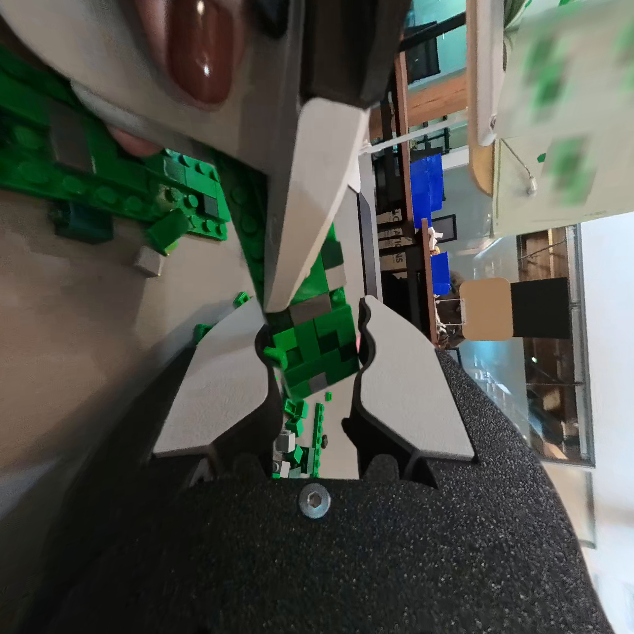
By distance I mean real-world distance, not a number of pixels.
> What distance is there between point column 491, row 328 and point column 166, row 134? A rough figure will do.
171 centimetres
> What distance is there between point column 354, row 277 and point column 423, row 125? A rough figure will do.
339 centimetres
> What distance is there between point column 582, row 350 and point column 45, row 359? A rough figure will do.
434 centimetres
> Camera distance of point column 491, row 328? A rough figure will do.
145 centimetres
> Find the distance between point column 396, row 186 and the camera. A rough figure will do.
161 centimetres
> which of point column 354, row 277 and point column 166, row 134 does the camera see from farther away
point column 354, row 277
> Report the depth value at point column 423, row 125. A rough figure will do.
287 centimetres
